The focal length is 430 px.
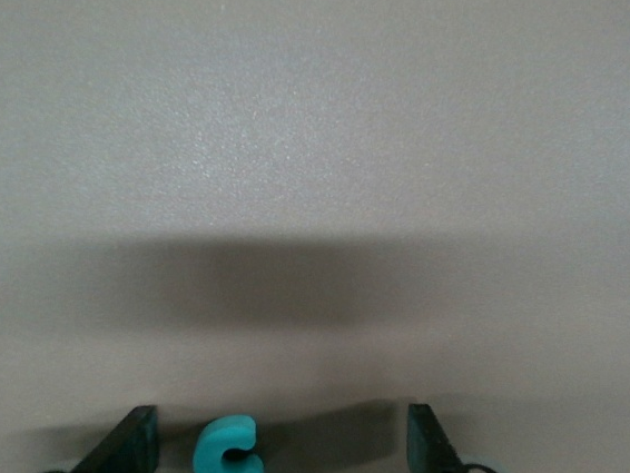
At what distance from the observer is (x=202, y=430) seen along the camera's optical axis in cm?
13.9

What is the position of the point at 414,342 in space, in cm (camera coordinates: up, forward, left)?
(-3.6, 14.7, -3.4)

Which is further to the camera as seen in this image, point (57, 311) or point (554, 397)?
point (554, 397)

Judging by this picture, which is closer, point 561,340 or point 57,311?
point 57,311

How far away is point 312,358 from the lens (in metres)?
0.14

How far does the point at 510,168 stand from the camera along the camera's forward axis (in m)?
0.15

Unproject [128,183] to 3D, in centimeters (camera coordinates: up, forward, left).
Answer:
(1.7, 13.4, 5.8)

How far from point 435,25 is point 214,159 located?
3.34 inches

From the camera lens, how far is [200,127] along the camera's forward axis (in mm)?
136

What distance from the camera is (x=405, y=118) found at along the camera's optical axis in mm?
144

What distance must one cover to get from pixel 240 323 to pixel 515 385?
0.10 metres

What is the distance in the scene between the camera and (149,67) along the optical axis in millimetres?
133

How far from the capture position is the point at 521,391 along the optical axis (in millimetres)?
152

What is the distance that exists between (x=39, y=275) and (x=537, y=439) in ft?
0.59

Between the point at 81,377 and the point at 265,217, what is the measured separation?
7.8 cm

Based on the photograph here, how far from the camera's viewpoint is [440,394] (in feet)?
0.49

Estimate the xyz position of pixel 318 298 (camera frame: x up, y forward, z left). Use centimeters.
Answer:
(-2.1, 14.2, -0.1)

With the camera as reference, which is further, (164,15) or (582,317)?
(582,317)

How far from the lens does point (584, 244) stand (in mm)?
153

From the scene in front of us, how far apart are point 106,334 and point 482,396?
0.13 metres
